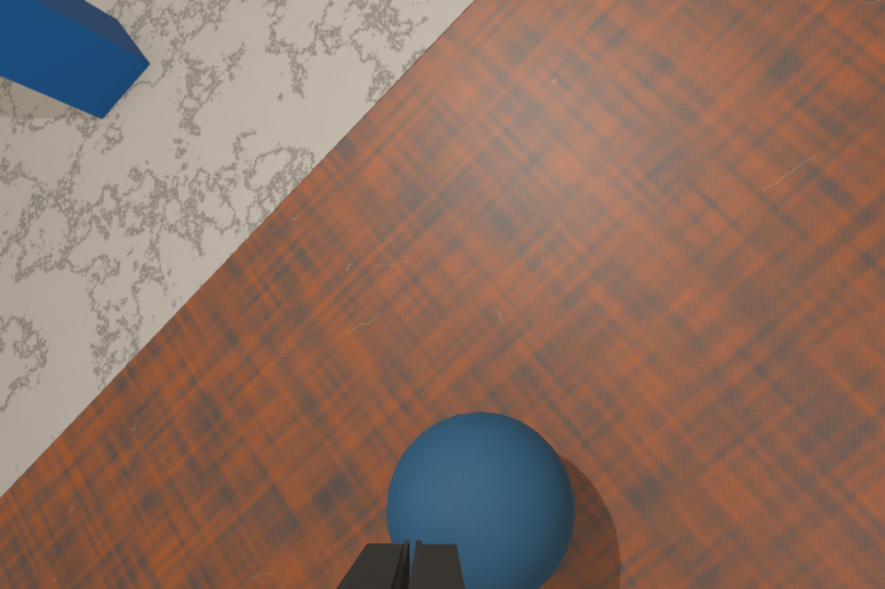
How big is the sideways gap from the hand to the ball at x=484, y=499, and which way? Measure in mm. Best guess: 11 mm right.
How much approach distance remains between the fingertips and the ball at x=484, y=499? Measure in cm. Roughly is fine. 8 cm along the approach axis.
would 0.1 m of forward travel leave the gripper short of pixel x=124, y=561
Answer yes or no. Yes.
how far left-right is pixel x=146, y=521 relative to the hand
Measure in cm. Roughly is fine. 13 cm left, approximately.
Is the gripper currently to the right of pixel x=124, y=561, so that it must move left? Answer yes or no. Yes.
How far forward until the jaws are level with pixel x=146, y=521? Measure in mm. Estimated 172 mm.
